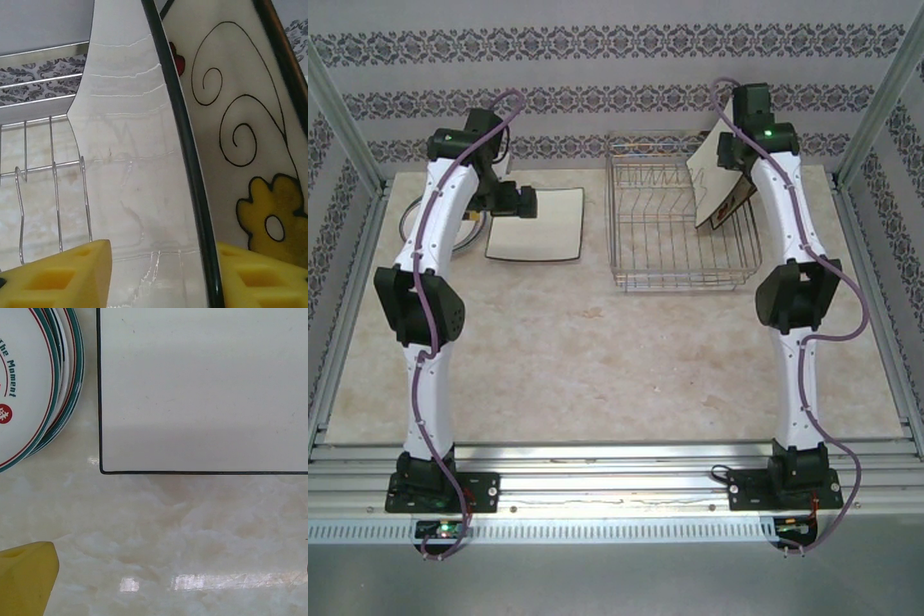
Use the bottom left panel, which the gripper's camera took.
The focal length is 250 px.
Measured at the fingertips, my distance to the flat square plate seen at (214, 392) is 19.1 centimeters.
